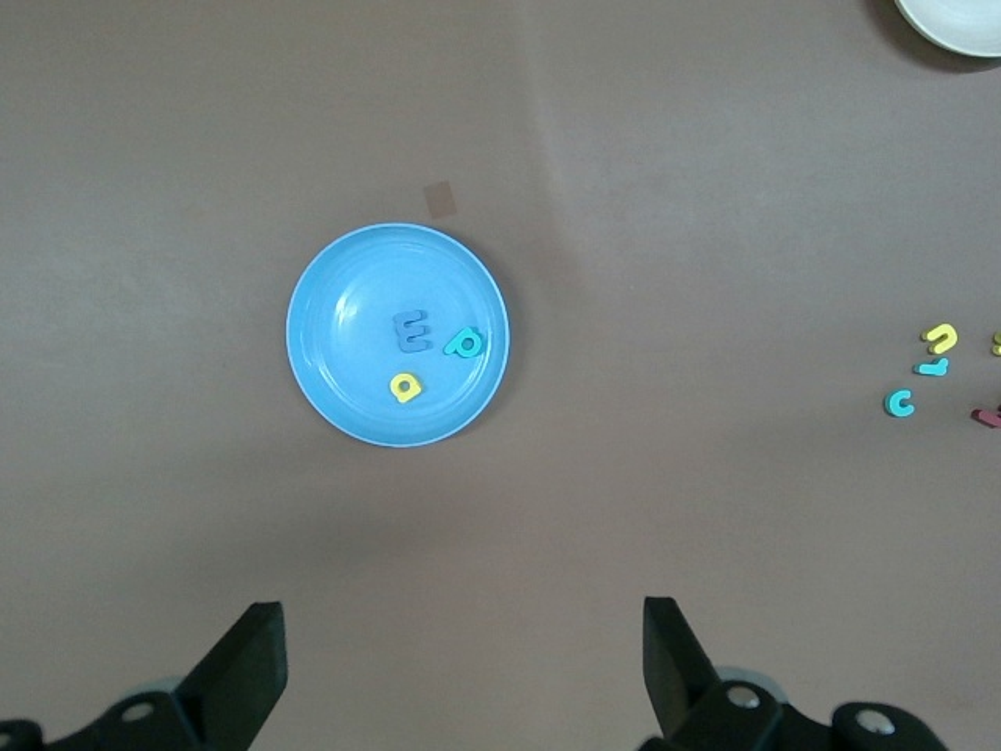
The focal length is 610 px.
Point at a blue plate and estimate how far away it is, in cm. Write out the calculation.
Pixel: (398, 335)
Edges: (287, 335), (509, 335)
Size in the image = 509 − 287 = 222 px
Physical size ≈ 19.7 cm
Depth = focal length × physical size / size in the image = 610 × 19.7 / 222 = 54.1 cm
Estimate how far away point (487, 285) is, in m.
0.533
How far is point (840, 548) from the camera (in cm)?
58.3
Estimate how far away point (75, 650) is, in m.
0.605
